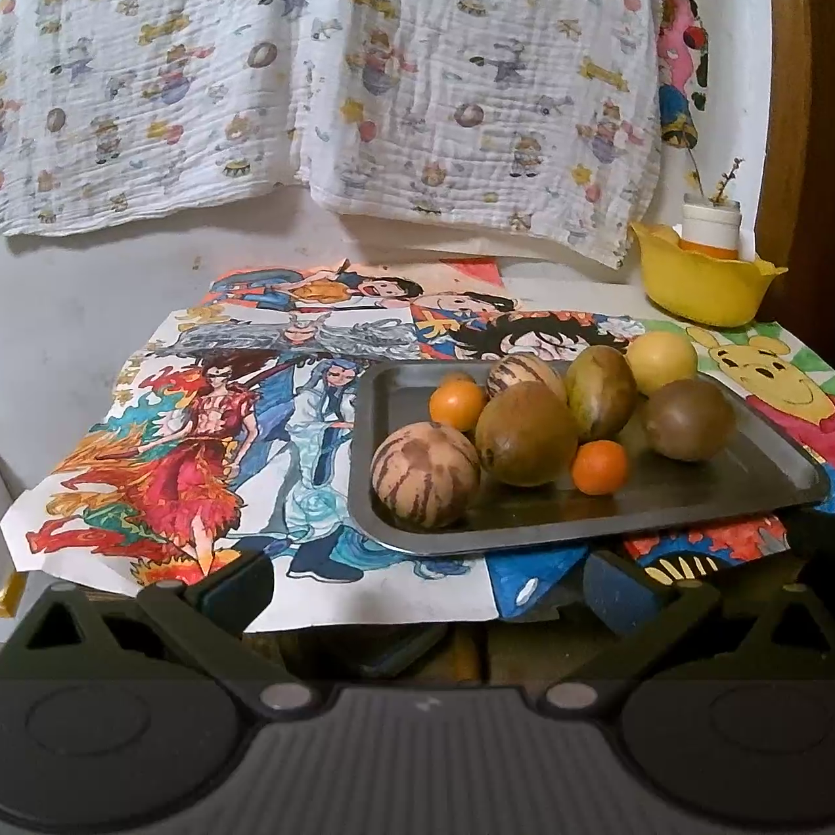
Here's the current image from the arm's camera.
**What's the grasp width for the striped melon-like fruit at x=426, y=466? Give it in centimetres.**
4.9cm

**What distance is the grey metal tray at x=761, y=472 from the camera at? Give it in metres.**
0.276m

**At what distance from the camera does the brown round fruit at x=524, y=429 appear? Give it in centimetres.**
23.1cm

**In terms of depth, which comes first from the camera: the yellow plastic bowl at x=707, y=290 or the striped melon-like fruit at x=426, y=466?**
the striped melon-like fruit

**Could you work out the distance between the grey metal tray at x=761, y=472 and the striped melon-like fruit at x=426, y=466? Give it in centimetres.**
23.7cm

